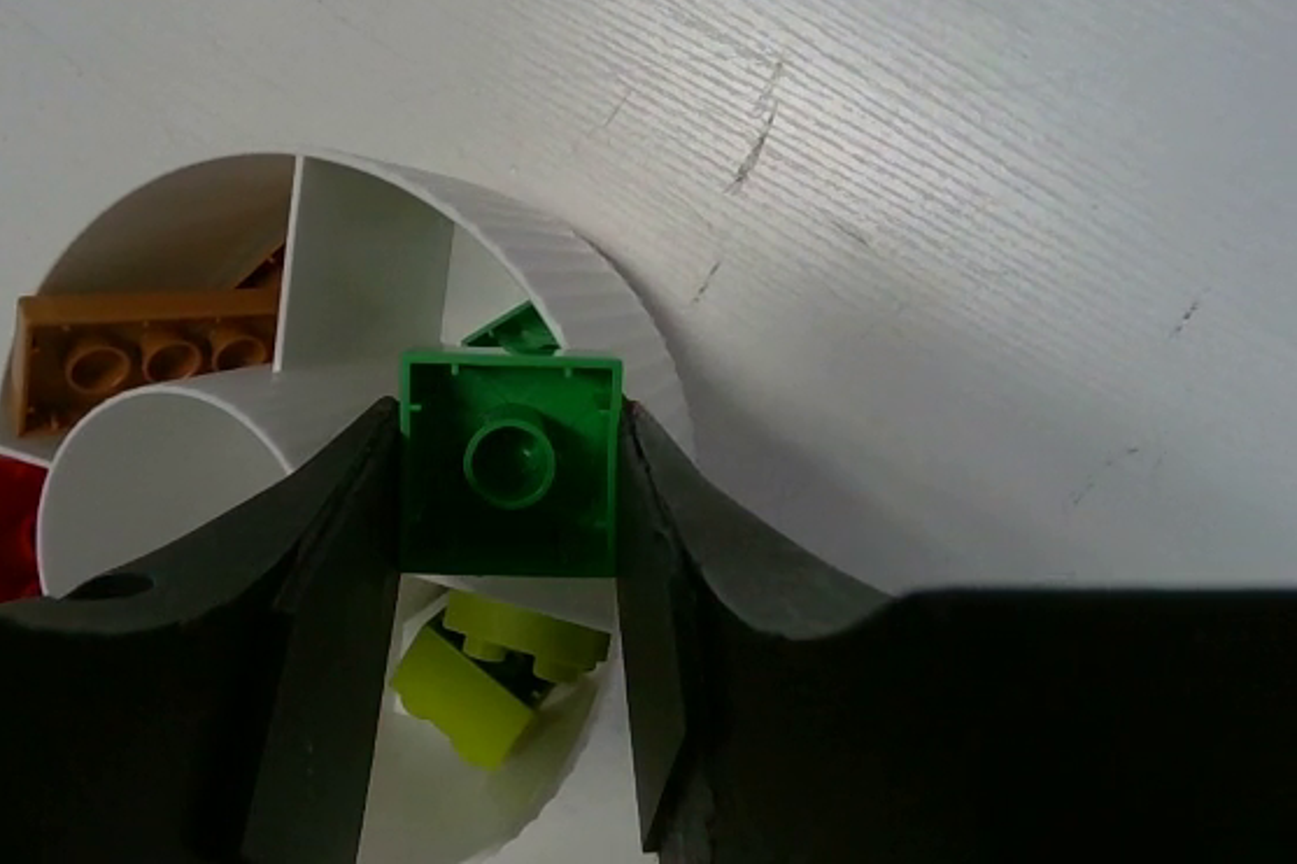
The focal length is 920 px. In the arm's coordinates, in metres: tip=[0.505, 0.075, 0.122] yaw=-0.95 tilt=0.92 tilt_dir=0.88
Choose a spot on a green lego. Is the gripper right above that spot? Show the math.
Green lego: at (508, 455)
Spot straight below the gripper: (513, 420)
Error right in the image ≈ 0.004 m
Error up in the image ≈ -0.004 m
Image right, in the arm's axes = (cos(yaw), sin(yaw)) = (cos(-0.95), sin(-0.95)) = (0.582, -0.813)
Image up, in the arm's axes = (-sin(yaw), cos(yaw)) = (0.813, 0.582)
Move = error right × image right + error up × image up = 0.004 × (0.582, -0.813) + (-0.004) × (0.813, 0.582) = (-0.001, -0.006) m
Target = tip + move = (0.505, 0.075) + (-0.001, -0.006) = (0.504, 0.069) m
Length of the move = √((-0.001)² + (-0.006)²) = 0.006 m
Lined up (within 0.02 m)? 0.006 < 0.02, so yes
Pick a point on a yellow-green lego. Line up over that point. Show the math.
Yellow-green lego: at (445, 690)
Spot straight below the gripper: (513, 420)
Error right in the image ≈ -0.034 m
Error up in the image ≈ -0.068 m
Image right, in the arm's axes = (cos(yaw), sin(yaw)) = (cos(-0.95), sin(-0.95)) = (0.582, -0.813)
Image up, in the arm's axes = (-sin(yaw), cos(yaw)) = (0.813, 0.582)
Move = error right × image right + error up × image up = -0.034 × (0.582, -0.813) + (-0.068) × (0.813, 0.582) = (-0.075, -0.012) m
Target = tip + move = (0.505, 0.075) + (-0.075, -0.012) = (0.430, 0.063) m
Length of the move = √((-0.075)² + (-0.012)²) = 0.076 m
Lined up before the move (within 0.02 m)? 0.076 ≥ 0.02, so no
